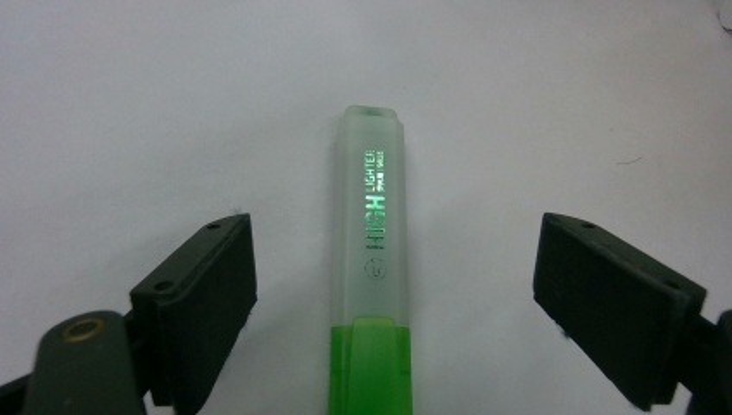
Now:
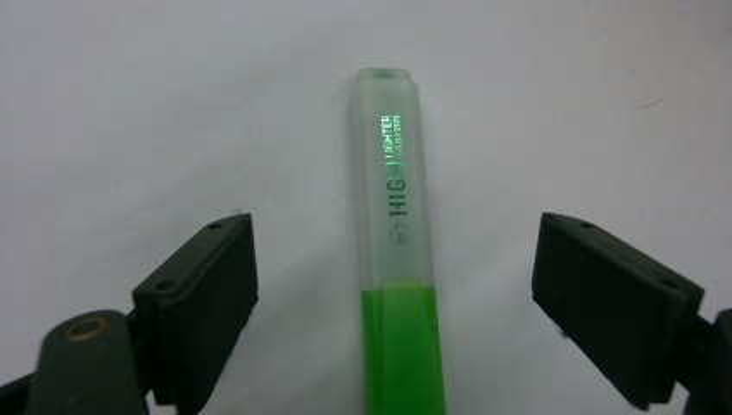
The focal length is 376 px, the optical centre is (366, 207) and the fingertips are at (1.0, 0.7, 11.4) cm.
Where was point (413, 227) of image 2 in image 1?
[390, 263]
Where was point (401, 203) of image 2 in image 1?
[379, 237]
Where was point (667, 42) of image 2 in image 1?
[643, 106]
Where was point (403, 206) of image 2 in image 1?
[381, 240]
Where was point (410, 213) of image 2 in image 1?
[387, 248]
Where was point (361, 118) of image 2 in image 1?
[345, 151]
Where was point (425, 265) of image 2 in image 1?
[400, 303]
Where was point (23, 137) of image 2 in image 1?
out of view
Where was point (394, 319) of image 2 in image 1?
[363, 359]
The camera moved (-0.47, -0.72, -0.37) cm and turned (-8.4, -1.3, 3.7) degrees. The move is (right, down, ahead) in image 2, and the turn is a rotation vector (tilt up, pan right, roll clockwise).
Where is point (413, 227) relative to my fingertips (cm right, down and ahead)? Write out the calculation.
Same point in image 1: (390, 263)
Lens distortion: small
With the camera's turn undone = (390, 263) rotated by (8.4, 1.3, -3.7) degrees = (400, 206)
Disparity in y = 206 - 227 = -21 px
Pixels from centre = 206 - 207 = -1 px
Depth = (focal length * move down - pixels from centre * move ahead) / disparity = (376 * (-0.72) - (-1) * (-0.37)) / (-21) = (-270.72 - 0.37) / (-21) = -271.09 / (-21) = 12.9 cm
Right of the camera = (x - centre x) * depth / focal length = (413 - 366) * 12.9 / 376 = 1.6 cm
Down from the camera = (y - centre y) * depth / focal length = (227 - 207) * 12.9 / 376 = 0.7 cm
Offset = (right, down, depth) - fingertips = (1.6, 0.7, 12.9) - (1.0, 0.7, 11.4) = (0.6, 0.0, 1.5) cm
If I closed now, would that point be between the fingertips? maybe
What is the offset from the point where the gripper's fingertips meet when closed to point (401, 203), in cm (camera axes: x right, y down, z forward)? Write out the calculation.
Same point in image 1: (379, 237)
Lens distortion: small
With the camera's turn undone = (379, 237) rotated by (8.4, 1.3, -3.7) degrees = (388, 181)
Disparity in y = 181 - 203 = -22 px
Pixels from centre = 181 - 207 = -26 px
Depth = (focal length * move down - pixels from centre * move ahead) / disparity = (376 * (-0.72) - (-26) * (-0.37)) / (-22) = (-270.72 - 9.62) / (-22) = -280.34 / (-22) = 12.7 cm
Right of the camera = (x - centre x) * depth / focal length = (401 - 366) * 12.7 / 376 = 1.2 cm
Down from the camera = (y - centre y) * depth / focal length = (203 - 207) * 12.7 / 376 = -0.1 cm
Offset = (right, down, depth) - fingertips = (1.2, -0.1, 12.7) - (1.0, 0.7, 11.4) = (0.2, -0.8, 1.3) cm
If I closed now, would that point be between the fingertips? no
